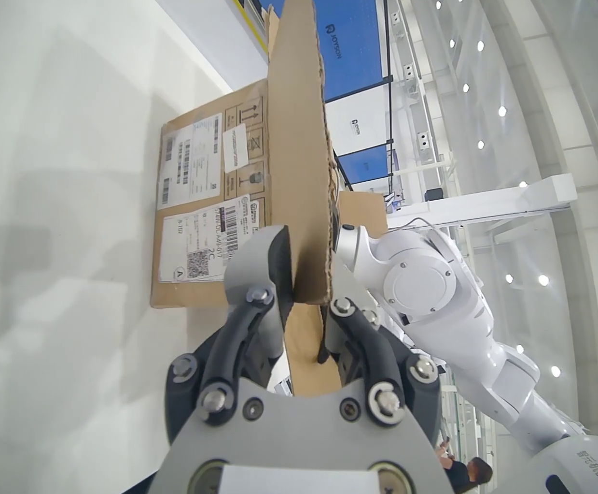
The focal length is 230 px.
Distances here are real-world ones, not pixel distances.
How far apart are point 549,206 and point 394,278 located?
722.1cm

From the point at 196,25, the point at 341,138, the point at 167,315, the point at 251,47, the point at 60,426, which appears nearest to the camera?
the point at 60,426

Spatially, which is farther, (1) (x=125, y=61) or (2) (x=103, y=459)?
(1) (x=125, y=61)

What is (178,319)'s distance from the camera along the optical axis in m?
0.293

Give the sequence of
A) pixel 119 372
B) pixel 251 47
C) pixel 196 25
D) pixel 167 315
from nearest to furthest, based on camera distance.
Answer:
1. pixel 119 372
2. pixel 167 315
3. pixel 196 25
4. pixel 251 47

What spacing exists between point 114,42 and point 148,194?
6.93 inches

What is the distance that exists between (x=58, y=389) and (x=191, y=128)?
0.285 meters

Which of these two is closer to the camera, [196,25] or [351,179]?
[196,25]

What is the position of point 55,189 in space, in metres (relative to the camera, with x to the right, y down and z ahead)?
(-0.213, -0.050, 0.192)

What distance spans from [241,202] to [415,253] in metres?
0.181

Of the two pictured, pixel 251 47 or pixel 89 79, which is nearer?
pixel 89 79

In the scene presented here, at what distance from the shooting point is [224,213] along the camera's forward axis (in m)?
0.236

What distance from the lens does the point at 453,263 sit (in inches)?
9.27

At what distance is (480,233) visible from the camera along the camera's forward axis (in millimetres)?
7271

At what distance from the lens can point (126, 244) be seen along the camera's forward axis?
0.245 metres

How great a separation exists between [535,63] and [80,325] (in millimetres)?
8163

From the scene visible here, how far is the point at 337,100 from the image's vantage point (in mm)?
2909

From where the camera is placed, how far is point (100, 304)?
21.4 centimetres

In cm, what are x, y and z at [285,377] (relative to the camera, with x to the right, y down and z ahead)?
(-3.1, 29.7, 51.9)

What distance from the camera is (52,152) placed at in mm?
191

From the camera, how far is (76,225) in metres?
0.204

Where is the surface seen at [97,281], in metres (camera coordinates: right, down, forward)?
(-0.193, 0.033, 0.215)

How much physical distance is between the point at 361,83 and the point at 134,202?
126.51 inches
